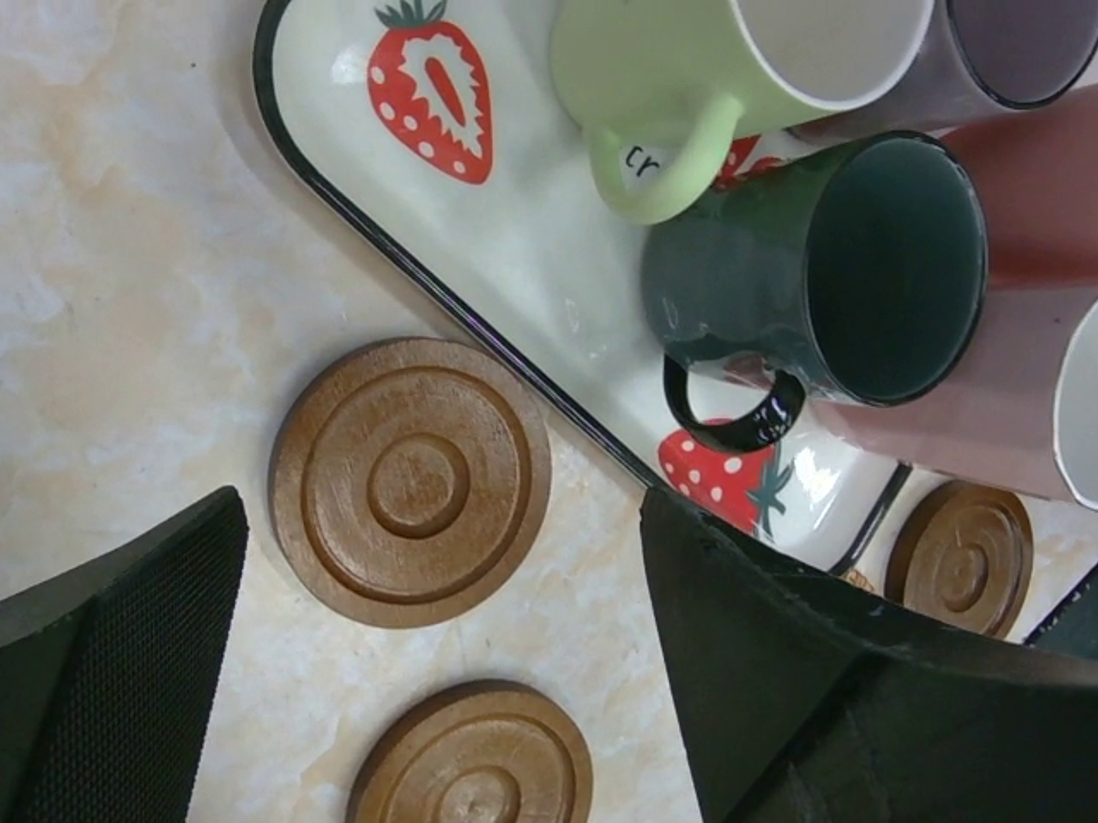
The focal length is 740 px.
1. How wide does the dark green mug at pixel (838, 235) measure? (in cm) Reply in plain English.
The dark green mug at pixel (838, 235) is approximately 8.2 cm in width.
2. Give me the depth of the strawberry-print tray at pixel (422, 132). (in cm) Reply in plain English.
In camera coordinates, the strawberry-print tray at pixel (422, 132) has a depth of 26.8 cm.
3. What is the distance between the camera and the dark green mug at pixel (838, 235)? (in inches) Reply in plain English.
The depth of the dark green mug at pixel (838, 235) is 11.4 in.
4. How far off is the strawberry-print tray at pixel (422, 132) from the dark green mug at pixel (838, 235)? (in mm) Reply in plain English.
The distance separating the dark green mug at pixel (838, 235) and the strawberry-print tray at pixel (422, 132) is roughly 168 mm.
